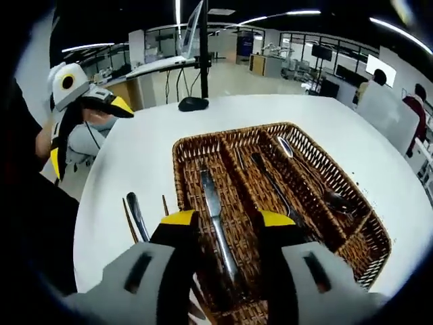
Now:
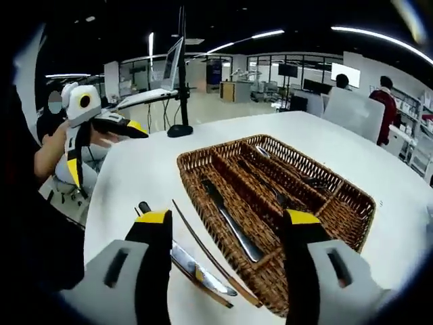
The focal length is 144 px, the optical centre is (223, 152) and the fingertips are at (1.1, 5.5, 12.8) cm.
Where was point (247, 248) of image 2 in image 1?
[234, 279]
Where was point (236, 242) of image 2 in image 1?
[223, 268]
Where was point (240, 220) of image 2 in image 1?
[234, 240]
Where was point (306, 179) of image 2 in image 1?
[330, 196]
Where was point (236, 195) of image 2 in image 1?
[239, 204]
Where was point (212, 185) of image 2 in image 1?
[211, 184]
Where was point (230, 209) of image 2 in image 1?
[226, 223]
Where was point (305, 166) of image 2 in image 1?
[332, 177]
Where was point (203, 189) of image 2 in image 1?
[200, 188]
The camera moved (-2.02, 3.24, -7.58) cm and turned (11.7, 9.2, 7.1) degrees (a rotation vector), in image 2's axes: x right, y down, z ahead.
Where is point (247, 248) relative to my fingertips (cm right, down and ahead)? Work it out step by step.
In image 1: (234, 279)
Lens distortion: too large to triangulate
Depth by eye: about 16.1 cm
Right of the camera: about 3.3 cm
Down from the camera: about 13.1 cm
Offset = (right, down, depth) - fingertips = (3.3, 13.1, 16.1) - (1.1, 5.5, 12.8) = (2.2, 7.6, 3.3) cm
Between the fingers? no
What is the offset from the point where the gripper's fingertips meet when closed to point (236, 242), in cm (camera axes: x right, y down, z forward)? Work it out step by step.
In image 1: (223, 268)
Lens distortion: too large to triangulate
Depth by eye: about 17.4 cm
Right of the camera: about 1.8 cm
Down from the camera: about 12.7 cm
Offset = (right, down, depth) - fingertips = (1.8, 12.7, 17.4) - (1.1, 5.5, 12.8) = (0.7, 7.2, 4.6) cm
Between the fingers? no
